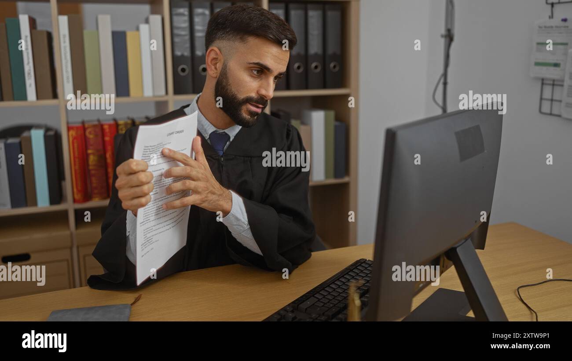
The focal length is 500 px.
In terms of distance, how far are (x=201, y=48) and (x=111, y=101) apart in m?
0.49

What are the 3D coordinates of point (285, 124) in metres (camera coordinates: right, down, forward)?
(0.00, -0.21, 1.86)

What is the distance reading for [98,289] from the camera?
1319 millimetres

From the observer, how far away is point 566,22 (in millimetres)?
2000

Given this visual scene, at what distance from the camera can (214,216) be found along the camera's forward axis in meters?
1.64

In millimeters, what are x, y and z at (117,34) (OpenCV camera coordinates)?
(-761, -661, 2275)

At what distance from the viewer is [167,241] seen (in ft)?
3.86

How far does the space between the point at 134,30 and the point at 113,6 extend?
17 centimetres

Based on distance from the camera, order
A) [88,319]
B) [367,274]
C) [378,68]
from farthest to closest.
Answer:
[378,68] → [367,274] → [88,319]

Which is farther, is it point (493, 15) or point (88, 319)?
point (493, 15)

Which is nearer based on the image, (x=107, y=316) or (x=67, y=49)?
(x=107, y=316)

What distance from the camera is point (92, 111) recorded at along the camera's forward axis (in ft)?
8.20

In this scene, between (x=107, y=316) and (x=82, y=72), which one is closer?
(x=107, y=316)

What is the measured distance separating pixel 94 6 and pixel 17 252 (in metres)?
1.25

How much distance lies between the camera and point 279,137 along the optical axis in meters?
1.78

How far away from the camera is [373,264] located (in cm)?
88

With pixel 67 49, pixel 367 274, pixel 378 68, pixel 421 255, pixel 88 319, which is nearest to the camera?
pixel 421 255

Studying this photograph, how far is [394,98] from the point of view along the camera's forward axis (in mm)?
3133

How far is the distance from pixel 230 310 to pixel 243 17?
0.93 meters

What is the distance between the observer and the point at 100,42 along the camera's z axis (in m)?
2.25

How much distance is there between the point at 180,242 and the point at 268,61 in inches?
26.4

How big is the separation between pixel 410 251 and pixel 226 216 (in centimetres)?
60

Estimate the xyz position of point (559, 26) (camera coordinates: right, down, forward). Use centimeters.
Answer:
(111, -62, 204)
